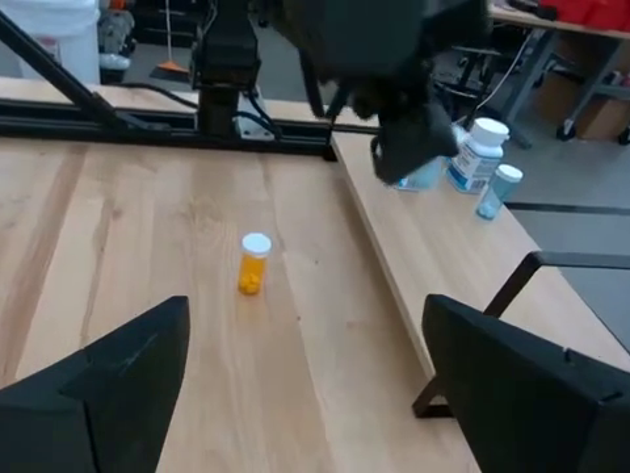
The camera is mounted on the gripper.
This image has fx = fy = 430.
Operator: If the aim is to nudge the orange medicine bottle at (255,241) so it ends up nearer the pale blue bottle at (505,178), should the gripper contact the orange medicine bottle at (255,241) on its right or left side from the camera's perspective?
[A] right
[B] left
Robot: [B] left
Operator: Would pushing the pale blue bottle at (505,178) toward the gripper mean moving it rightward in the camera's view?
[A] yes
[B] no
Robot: [B] no
